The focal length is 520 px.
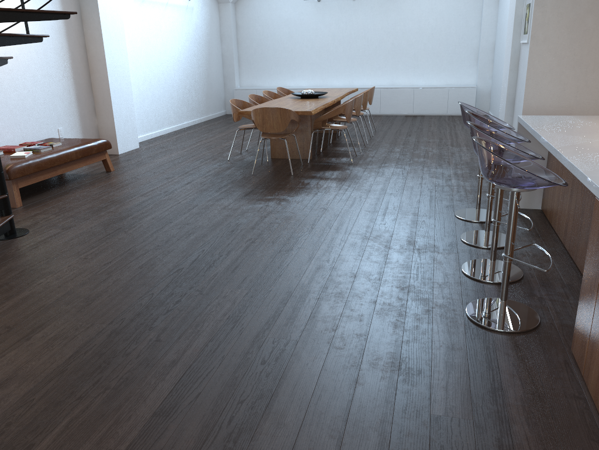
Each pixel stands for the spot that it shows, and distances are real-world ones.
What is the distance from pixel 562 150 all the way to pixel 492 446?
1.91 meters

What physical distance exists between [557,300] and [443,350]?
0.97 meters

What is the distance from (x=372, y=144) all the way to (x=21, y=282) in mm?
5923

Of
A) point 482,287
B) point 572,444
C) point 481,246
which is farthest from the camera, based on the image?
point 481,246

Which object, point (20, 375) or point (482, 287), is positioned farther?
point (482, 287)

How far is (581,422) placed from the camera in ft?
6.98

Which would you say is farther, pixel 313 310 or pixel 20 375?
pixel 313 310

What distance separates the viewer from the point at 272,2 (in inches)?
477

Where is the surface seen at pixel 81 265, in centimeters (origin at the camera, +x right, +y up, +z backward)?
(-162, -30, -387)

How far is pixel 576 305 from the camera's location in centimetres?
307

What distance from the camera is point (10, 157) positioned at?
560 centimetres

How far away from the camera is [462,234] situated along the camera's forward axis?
4230 mm

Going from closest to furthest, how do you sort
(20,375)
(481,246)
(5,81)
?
1. (20,375)
2. (481,246)
3. (5,81)

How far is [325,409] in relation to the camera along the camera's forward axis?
224 centimetres

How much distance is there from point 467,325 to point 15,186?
186 inches

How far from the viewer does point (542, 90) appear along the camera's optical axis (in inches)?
226

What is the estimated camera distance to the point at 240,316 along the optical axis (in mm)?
3052

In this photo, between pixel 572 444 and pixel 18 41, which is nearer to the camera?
pixel 572 444

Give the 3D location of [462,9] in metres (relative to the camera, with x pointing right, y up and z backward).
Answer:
(3.52, 4.63, -11.18)

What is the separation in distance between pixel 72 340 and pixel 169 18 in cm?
859

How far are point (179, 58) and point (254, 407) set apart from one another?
9.45 meters

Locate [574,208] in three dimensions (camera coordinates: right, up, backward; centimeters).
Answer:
(198, 12, -373)

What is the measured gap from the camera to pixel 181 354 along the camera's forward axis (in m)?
2.69
